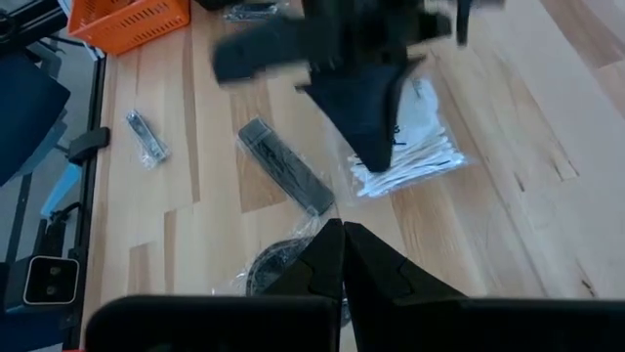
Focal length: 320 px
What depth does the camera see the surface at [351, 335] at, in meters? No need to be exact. roughly 0.23 meters
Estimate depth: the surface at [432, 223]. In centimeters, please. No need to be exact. roughly 24 centimeters
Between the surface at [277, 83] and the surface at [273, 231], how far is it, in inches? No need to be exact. roughly 6 inches
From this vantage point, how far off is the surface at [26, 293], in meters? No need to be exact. roughly 0.27 meters
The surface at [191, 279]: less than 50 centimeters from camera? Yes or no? yes
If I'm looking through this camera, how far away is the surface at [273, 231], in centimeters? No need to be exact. roughly 28 centimeters
